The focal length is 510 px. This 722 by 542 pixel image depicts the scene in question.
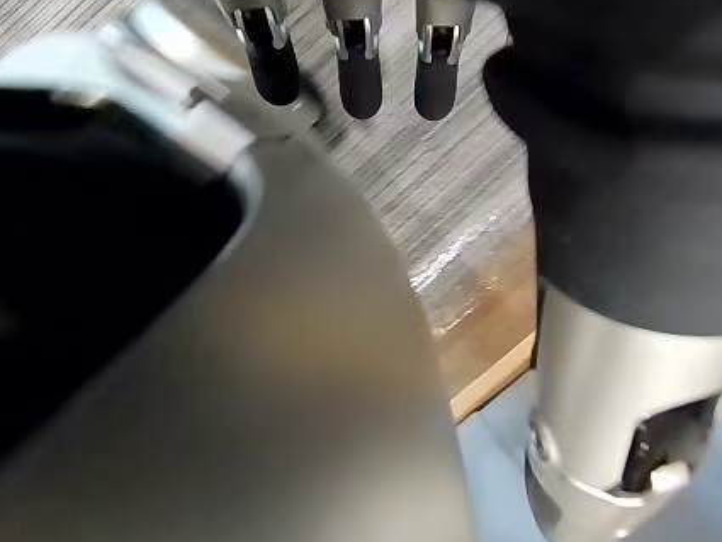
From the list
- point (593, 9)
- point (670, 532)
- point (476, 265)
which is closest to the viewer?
point (593, 9)

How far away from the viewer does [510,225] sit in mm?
592

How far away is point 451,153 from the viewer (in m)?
0.563

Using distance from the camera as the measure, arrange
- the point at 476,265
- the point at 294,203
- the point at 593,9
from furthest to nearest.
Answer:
the point at 476,265
the point at 294,203
the point at 593,9

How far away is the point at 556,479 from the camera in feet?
0.457

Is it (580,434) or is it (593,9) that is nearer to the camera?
(593,9)

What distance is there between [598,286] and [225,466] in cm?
7.2

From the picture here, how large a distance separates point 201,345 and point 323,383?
0.026 metres

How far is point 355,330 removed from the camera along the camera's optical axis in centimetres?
11.4

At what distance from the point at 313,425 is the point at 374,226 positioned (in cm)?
6.6

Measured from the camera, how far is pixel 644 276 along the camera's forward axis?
0.274 ft

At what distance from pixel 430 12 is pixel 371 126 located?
42.5 cm

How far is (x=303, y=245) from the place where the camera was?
11.5 centimetres

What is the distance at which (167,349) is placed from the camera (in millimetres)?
88

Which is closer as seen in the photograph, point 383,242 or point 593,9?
point 593,9

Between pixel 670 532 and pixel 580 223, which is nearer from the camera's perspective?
pixel 580 223

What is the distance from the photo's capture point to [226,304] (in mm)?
98

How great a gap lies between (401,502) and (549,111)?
0.080 metres

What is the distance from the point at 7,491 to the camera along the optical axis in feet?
0.242

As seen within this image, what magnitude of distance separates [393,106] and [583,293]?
48.3 centimetres

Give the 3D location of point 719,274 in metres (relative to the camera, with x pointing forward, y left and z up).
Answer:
(0.076, -0.057, -0.001)

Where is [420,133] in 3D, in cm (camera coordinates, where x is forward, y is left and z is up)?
(55.4, -6.6, 15.3)

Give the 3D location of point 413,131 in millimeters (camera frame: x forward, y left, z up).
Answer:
(554, -59, 154)
